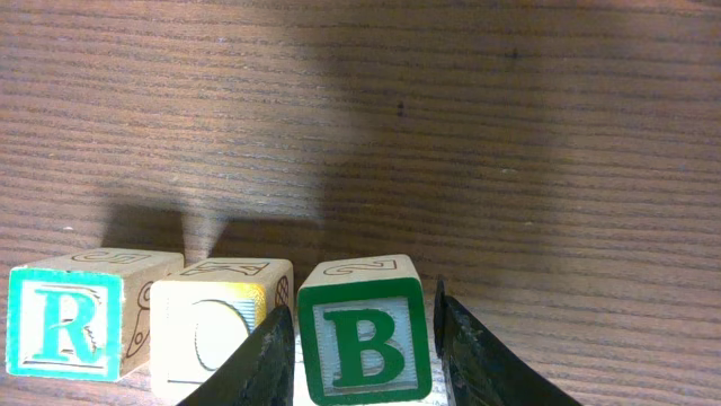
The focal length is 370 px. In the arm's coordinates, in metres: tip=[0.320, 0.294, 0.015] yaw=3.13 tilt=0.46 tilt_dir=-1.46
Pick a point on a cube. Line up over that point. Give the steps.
Cube: at (214, 300)
Where the gripper would land: (356, 335)
Gap right in the image: about -0.034 m
Gap up in the image: about 0.011 m
Image right, in the arm's axes = (cos(yaw), sin(yaw)) = (cos(3.13), sin(3.13)) = (-1.000, 0.012)
Image up, in the arm's axes = (-sin(yaw), cos(yaw)) = (-0.012, -1.000)
Move = gap right * image right + gap up * image up = -0.034 * (-1.000, 0.012) + 0.011 * (-0.012, -1.000) = (0.034, -0.011) m
New position = tip + move = (0.320, 0.294) + (0.034, -0.011) = (0.354, 0.283) m
Length of the move = sqrt(0.034^2 + (-0.011)^2) = 0.036 m
Lined up already (within 0.02 m)? 0.036 >= 0.02, so no
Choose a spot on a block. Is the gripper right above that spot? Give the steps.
Block: at (362, 311)
Where the gripper would land: (356, 335)
Gap right in the image: about 0.002 m
Gap up in the image: about 0.009 m
Image right, in the arm's axes = (cos(yaw), sin(yaw)) = (cos(3.13), sin(3.13)) = (-1.000, 0.012)
Image up, in the arm's axes = (-sin(yaw), cos(yaw)) = (-0.012, -1.000)
Move = gap right * image right + gap up * image up = 0.002 * (-1.000, 0.012) + 0.009 * (-0.012, -1.000) = (-0.002, -0.009) m
New position = tip + move = (0.320, 0.294) + (-0.002, -0.009) = (0.318, 0.285) m
Length of the move = sqrt((-0.002)^2 + (-0.009)^2) = 0.009 m
Lined up (within 0.02 m)? 0.009 < 0.02, so yes
